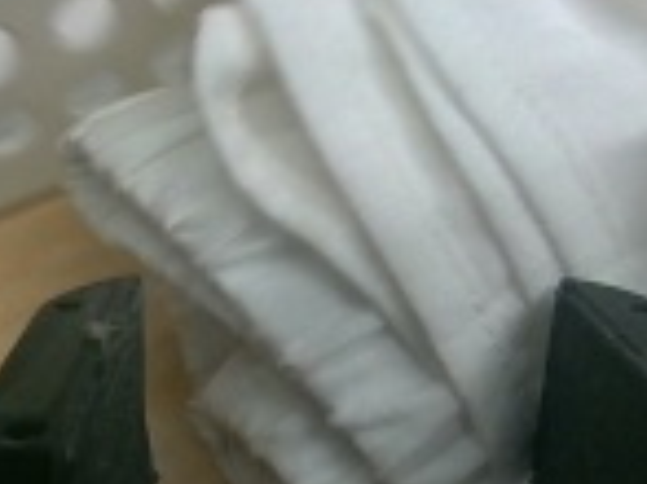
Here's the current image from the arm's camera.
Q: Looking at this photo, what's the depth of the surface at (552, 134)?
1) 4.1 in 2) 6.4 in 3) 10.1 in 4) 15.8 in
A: 1)
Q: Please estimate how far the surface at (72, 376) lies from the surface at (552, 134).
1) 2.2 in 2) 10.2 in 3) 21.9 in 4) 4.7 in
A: 1)
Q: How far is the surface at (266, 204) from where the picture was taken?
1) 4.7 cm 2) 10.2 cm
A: 2)
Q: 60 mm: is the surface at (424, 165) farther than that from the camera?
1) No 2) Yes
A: 2)
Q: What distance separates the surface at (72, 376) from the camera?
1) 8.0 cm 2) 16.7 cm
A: 1)
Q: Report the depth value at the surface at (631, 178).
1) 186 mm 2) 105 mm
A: 2)
